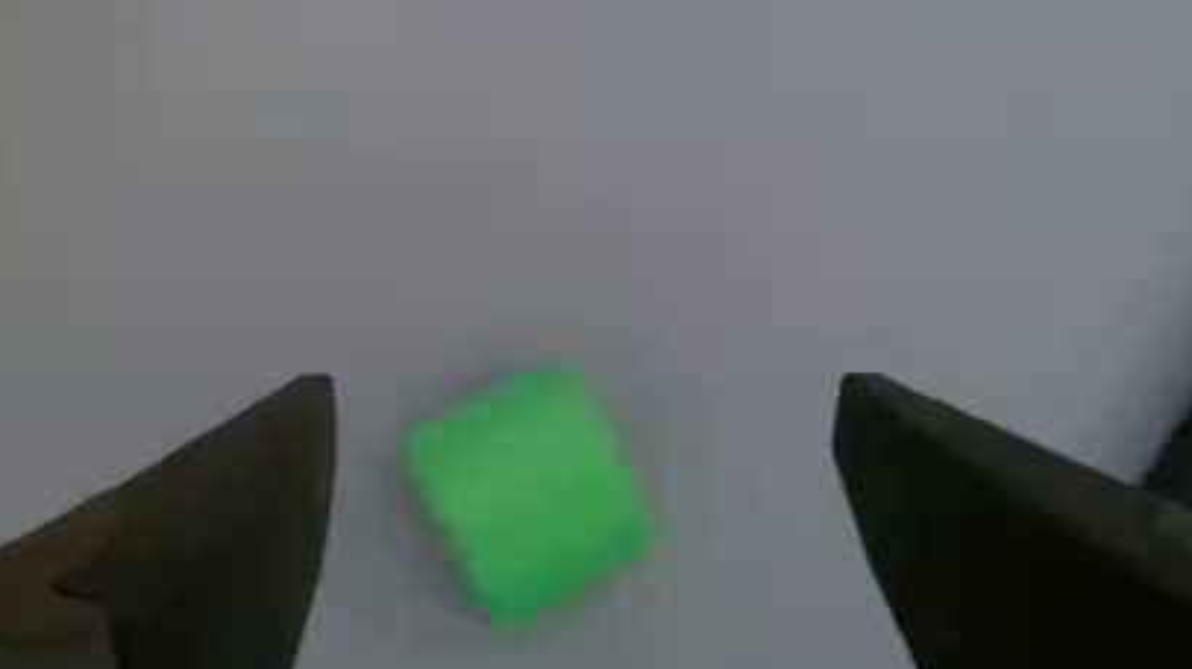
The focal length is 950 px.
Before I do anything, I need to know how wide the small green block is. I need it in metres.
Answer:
0.032 meters
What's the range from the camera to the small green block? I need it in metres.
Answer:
0.145 meters
